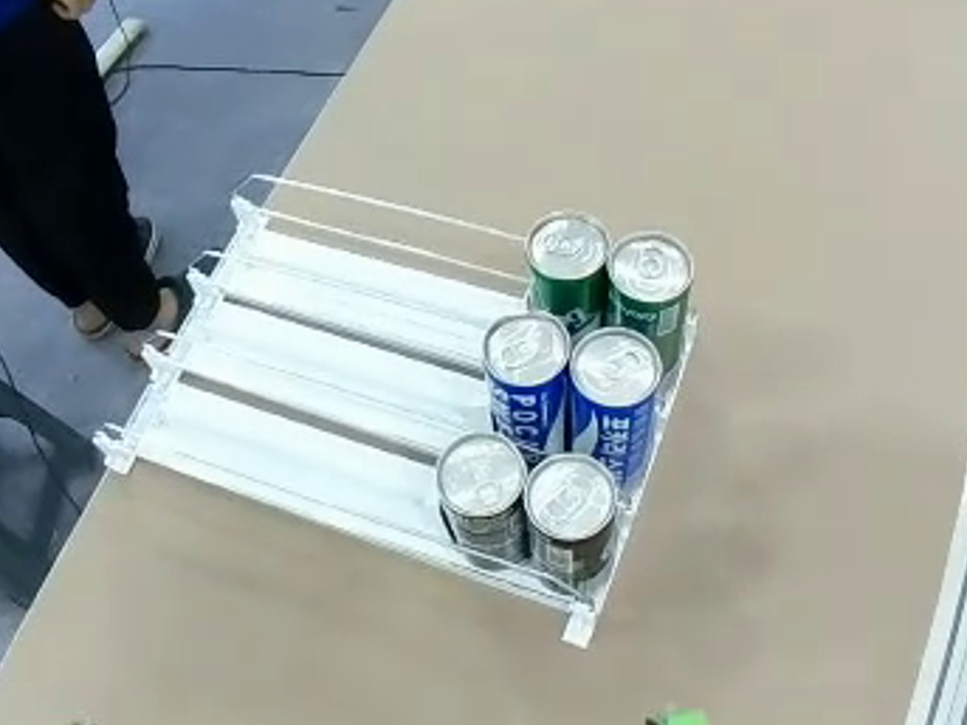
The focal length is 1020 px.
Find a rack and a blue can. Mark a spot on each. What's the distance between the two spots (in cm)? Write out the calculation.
Rack: pixel (311, 387), depth ≈ 74.7 cm
Blue can: pixel (525, 345), depth ≈ 57.8 cm
Offset in the image plane ≈ 13.5 cm
Depth offset = 74.7 − 57.8 = 16.9 cm
Total distance = √(offset in the image plane² + depth offset²) = √(13.5² + 16.9²) = 21.6 cm
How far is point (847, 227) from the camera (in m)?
0.73
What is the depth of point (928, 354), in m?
0.68
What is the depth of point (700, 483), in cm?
66.8
